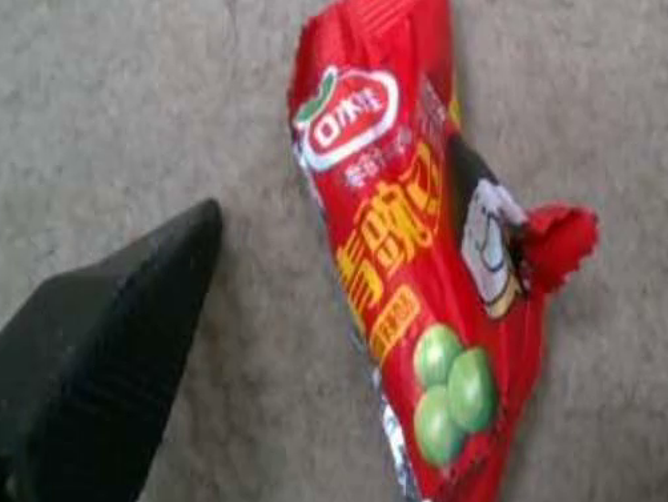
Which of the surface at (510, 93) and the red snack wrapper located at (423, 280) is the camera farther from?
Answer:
The surface at (510, 93) is further away.
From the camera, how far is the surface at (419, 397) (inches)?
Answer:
The depth is 4.6 in.
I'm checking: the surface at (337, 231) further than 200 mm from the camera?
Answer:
no
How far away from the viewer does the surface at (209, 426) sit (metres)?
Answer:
That's 0.137 m.
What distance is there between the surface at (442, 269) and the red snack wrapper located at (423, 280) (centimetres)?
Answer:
Straight line: 0.4 cm.
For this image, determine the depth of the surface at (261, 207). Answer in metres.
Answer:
Around 0.144 m.
